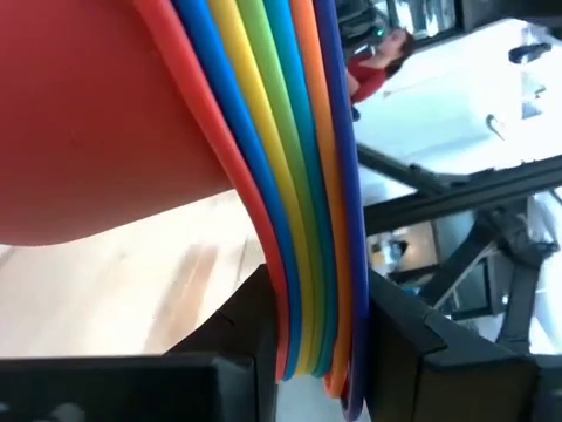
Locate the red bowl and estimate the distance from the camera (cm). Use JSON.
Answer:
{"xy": [40, 104], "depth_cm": 6.5}

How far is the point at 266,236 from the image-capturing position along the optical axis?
73mm

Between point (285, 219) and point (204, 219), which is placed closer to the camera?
point (285, 219)

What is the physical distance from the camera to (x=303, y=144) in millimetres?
67

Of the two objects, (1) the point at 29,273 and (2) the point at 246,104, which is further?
(1) the point at 29,273

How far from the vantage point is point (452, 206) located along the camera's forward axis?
1.593ft

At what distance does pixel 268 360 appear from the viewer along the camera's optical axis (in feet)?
0.247

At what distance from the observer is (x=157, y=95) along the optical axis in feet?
0.211

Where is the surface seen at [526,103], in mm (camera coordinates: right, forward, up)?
(2136, 3308, 933)

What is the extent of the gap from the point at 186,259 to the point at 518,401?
0.891ft

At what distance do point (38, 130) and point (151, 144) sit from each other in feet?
0.066

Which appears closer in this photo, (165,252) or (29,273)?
(29,273)

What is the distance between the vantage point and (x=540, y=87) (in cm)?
325.9

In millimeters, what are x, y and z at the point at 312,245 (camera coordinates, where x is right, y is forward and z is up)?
(6, 75, -7)

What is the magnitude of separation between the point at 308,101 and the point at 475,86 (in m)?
3.968

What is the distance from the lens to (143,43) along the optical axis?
6.0cm

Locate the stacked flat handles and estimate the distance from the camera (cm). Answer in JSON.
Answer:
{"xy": [309, 317], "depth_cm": 8.2}

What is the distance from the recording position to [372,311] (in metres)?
0.081

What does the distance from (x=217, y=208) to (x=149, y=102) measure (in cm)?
31.0
